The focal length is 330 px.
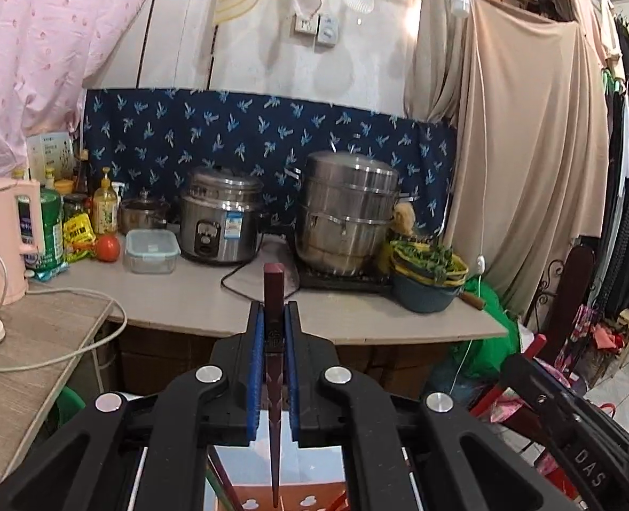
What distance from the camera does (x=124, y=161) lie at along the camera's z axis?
1030mm

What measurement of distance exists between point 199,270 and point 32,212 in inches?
19.16

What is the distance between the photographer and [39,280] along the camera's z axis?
1.864 feet

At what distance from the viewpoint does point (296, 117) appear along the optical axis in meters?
1.074

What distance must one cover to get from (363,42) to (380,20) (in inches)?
5.71

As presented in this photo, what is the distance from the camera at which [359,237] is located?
0.888 m

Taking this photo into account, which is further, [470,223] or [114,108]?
[470,223]

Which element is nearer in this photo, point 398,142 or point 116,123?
point 116,123

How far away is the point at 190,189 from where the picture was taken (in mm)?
870

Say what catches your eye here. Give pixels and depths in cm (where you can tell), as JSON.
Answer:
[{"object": "tomato", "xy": [108, 247], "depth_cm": 77.3}, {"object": "counter", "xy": [188, 300], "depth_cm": 72.7}, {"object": "dark maroon chopstick", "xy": [273, 359]}, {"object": "pink kettle", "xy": [1, 236], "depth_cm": 40.4}, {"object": "steel steamer pot", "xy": [348, 215], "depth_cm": 85.6}, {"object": "rice cooker", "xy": [220, 220], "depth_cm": 86.9}]

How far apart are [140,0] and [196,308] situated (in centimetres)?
114.8

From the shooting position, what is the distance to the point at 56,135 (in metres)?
0.795

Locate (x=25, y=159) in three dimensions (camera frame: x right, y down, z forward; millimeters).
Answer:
(-871, -272, 675)

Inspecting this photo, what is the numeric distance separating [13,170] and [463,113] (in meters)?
1.528

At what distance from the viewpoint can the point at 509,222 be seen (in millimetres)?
1221

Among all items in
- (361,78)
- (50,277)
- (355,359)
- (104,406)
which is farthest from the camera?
(361,78)

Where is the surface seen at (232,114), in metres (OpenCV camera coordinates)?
(-0.277, -0.485, 1.026)

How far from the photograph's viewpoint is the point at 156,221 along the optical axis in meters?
0.972
